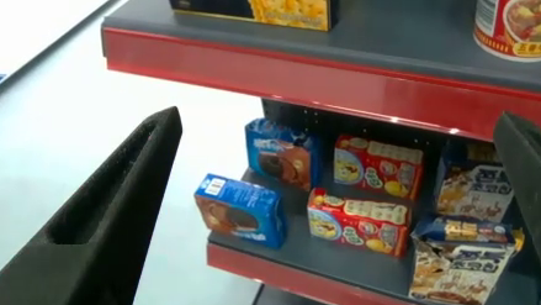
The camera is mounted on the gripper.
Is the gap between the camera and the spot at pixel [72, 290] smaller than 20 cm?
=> Yes
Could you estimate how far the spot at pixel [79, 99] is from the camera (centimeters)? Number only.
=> 198
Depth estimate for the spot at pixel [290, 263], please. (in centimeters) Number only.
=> 64
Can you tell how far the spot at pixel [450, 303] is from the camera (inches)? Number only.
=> 22
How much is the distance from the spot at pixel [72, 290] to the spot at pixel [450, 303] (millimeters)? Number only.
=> 585
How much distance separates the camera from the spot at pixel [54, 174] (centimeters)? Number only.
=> 170
